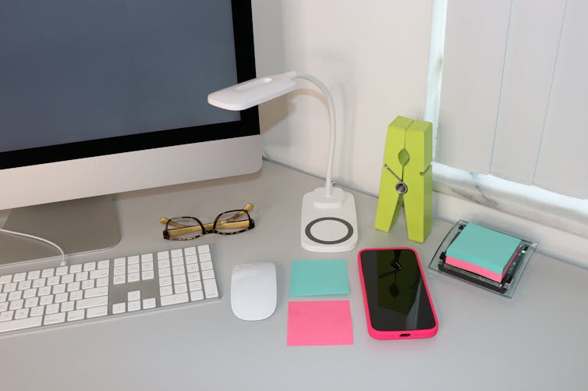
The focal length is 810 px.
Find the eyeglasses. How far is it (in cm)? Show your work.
Location: (215, 227)
Opposite edges: (163, 231), (253, 219)
Size in the image = sqrt((253 - 163)^2 + (231 - 219)^2) = 91 px
Actual size ≈ 12.9 cm
Depth = focal length * actual size / size in the image = 810 * 12.9 / 91 = 114.8 cm
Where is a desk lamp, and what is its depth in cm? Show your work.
Location: (322, 200)
Opposite edges: (256, 79), (348, 250)
Size in the image = sqrt((348 - 256)^2 + (250 - 79)^2) = 194 px
Actual size ≈ 26.9 cm
Depth = focal length * actual size / size in the image = 810 * 26.9 / 194 = 112.3 cm
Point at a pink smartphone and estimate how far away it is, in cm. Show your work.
Location: (395, 294)
Opposite edges: (378, 248), (412, 337)
Size in the image = sqrt((412 - 378)^2 + (337 - 248)^2) = 95 px
Actual size ≈ 11.8 cm
Depth = focal length * actual size / size in the image = 810 * 11.8 / 95 = 100.6 cm
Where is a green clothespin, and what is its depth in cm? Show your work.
Location: (406, 178)
Opposite edges: (409, 119), (409, 239)
Size in the image = 239 - 119 = 120 px
Actual size ≈ 16.0 cm
Depth = focal length * actual size / size in the image = 810 * 16.0 / 120 = 108.0 cm
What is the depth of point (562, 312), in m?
0.990
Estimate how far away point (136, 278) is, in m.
1.057
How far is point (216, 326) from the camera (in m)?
0.996
